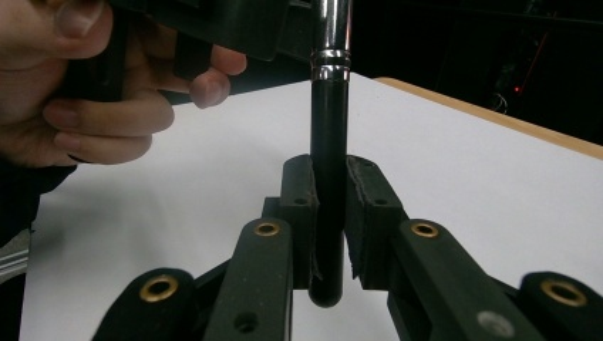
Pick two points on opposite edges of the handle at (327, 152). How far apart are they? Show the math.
Physical size ≈ 1.0 cm
Edge pixels: (311, 152), (346, 153)
Apparent size = √((346 − 311)² + (153 − 152)²) = 35 px
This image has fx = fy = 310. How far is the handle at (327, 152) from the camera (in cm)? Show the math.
Distance from the camera = focal length × physical size ÷ apparent size = 310 × 1.0 ÷ 35 = 8.9 cm
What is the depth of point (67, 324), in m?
0.168
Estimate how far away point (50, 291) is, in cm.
18.5
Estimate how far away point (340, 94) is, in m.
0.083
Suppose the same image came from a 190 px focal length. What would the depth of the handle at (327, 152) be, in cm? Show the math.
Distance from the camera = focal length × physical size ÷ apparent size = 190 × 1.0 ÷ 35 = 5.4 cm
